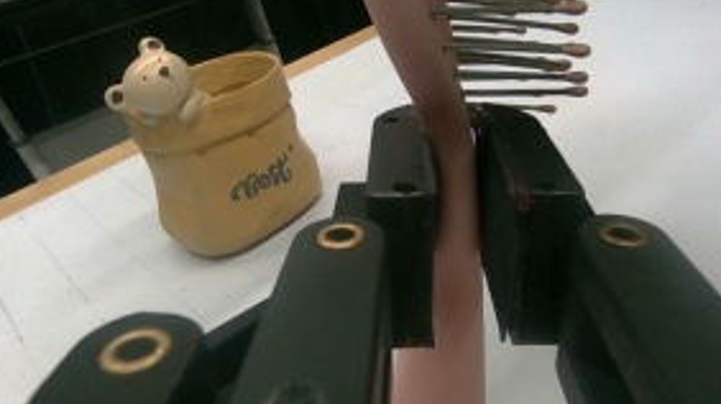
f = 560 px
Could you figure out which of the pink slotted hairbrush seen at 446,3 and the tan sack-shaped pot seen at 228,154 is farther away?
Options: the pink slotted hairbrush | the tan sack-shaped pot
the tan sack-shaped pot
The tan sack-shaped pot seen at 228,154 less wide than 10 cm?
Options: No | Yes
Yes
